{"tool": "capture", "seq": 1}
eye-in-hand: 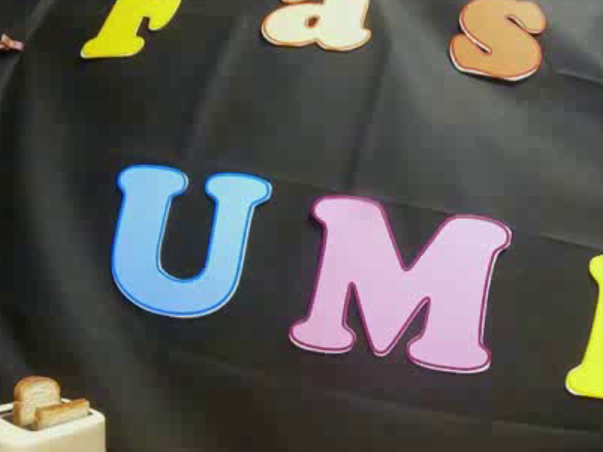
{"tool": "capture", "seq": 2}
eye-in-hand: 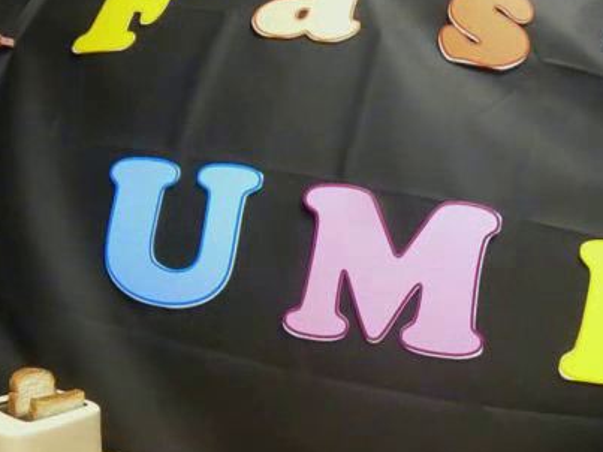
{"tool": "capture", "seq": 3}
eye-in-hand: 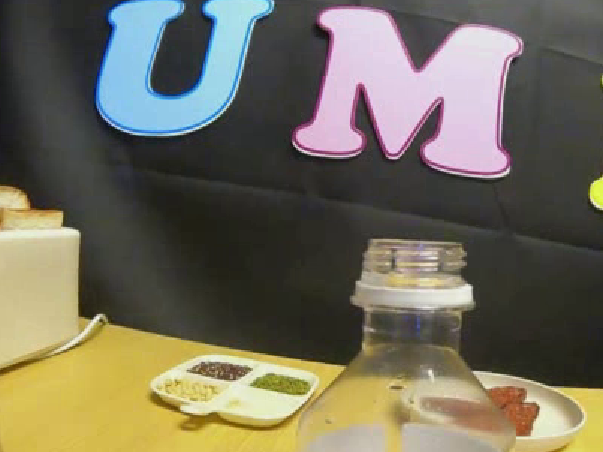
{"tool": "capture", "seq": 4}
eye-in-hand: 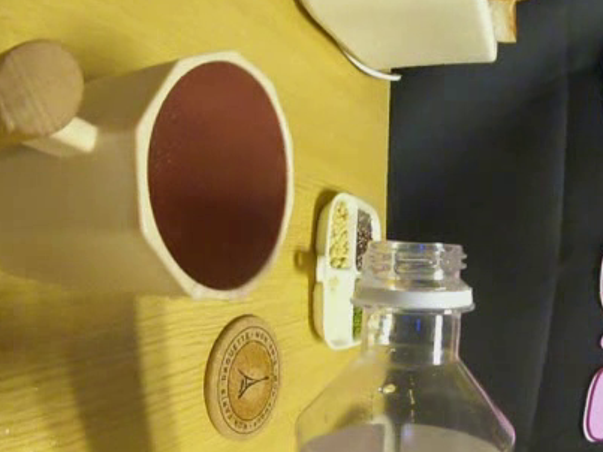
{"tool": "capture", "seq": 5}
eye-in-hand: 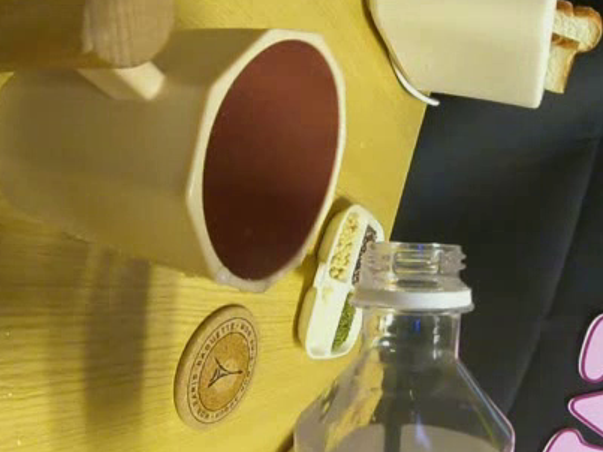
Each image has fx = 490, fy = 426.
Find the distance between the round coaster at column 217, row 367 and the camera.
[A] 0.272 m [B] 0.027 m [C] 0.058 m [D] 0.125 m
[A]
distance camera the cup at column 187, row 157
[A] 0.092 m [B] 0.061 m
[A]
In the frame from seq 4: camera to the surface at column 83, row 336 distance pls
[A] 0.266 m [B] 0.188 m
[B]
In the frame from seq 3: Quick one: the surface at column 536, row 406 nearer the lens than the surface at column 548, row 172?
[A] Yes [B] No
[A]
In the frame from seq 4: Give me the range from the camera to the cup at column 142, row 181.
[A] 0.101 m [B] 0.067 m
[A]
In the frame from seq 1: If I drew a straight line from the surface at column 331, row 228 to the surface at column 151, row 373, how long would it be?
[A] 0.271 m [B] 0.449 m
[B]
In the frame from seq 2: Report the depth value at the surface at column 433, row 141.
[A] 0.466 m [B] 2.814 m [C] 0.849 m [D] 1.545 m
[C]
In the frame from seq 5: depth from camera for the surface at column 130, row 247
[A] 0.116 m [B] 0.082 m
[A]
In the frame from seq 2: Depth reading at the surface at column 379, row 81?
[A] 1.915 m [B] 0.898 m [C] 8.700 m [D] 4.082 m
[B]
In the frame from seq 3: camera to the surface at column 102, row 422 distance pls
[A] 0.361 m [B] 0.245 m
[A]
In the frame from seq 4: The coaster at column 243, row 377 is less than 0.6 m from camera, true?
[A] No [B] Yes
[B]
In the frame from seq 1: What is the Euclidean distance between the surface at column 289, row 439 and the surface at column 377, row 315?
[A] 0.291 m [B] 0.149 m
[A]
